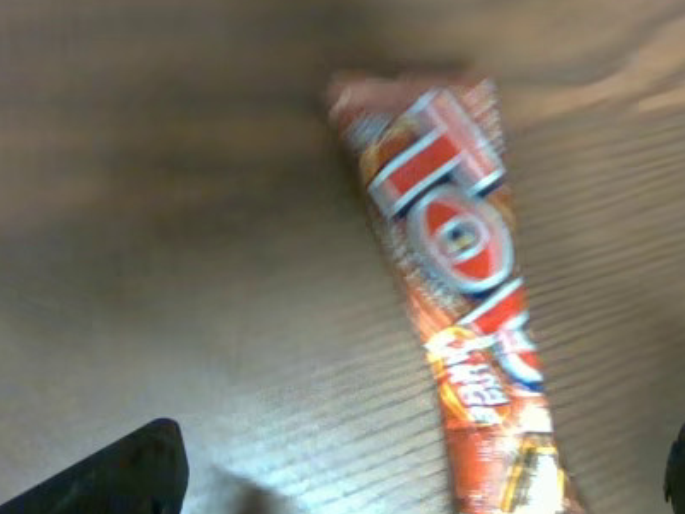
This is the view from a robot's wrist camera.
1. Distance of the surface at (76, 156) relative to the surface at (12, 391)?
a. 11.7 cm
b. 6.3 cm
b
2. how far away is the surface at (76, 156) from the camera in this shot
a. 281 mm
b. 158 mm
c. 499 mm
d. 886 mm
b
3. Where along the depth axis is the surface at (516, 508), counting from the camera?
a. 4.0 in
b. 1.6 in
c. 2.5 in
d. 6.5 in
d
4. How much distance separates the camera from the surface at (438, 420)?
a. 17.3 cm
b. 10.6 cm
a
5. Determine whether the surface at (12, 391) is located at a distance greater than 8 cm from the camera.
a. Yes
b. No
a
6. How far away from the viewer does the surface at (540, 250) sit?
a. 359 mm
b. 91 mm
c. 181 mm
c
